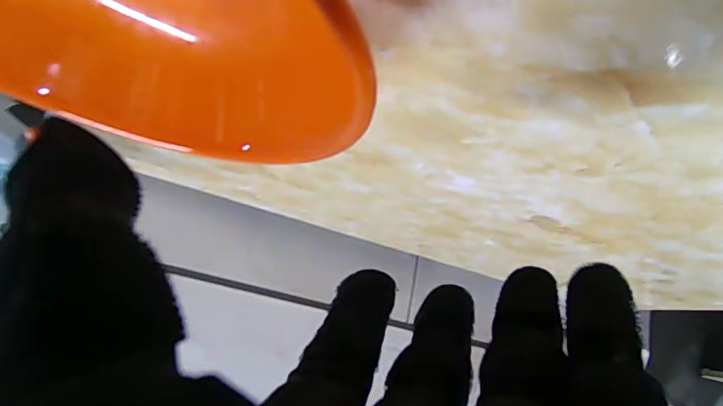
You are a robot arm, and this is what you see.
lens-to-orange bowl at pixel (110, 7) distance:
19.1 centimetres
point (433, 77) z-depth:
21.1 centimetres
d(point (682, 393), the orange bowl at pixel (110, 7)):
134.8 centimetres
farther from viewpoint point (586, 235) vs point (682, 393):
Point (682, 393)
